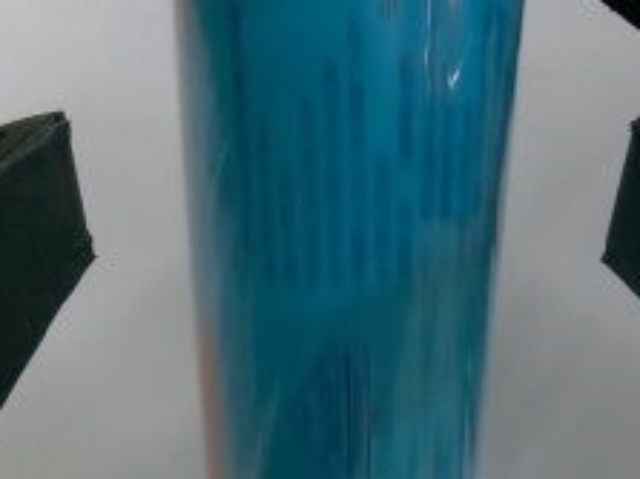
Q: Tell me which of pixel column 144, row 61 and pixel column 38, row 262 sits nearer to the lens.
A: Pixel column 38, row 262 is nearer.
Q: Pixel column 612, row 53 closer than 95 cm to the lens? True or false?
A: true
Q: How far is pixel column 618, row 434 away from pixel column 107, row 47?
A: About 31.9 cm.
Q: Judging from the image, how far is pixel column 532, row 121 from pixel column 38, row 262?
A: Estimated: 34.6 cm.
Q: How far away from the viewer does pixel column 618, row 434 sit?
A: Maybe 29.3 cm.
